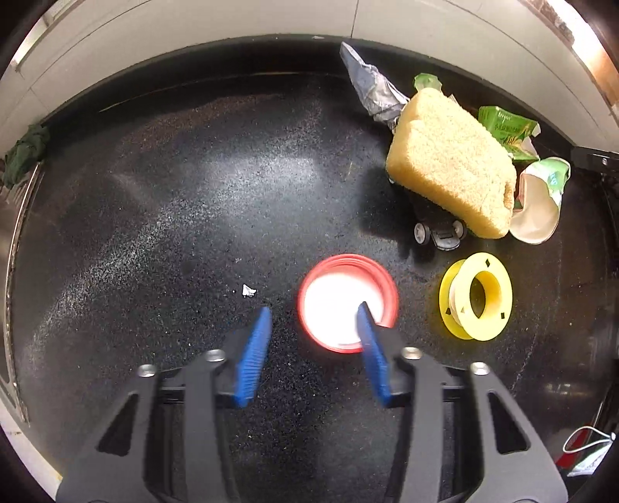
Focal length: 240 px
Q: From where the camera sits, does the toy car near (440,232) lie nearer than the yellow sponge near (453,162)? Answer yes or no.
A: no
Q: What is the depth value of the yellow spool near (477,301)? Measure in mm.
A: approx. 130 mm
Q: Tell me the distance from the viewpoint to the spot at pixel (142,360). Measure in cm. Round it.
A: approx. 11 cm
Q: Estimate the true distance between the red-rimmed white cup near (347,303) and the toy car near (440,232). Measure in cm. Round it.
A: approx. 7 cm
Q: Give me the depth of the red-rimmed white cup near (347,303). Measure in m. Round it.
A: approx. 0.11 m
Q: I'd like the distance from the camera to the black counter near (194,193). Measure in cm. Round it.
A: approx. 14 cm
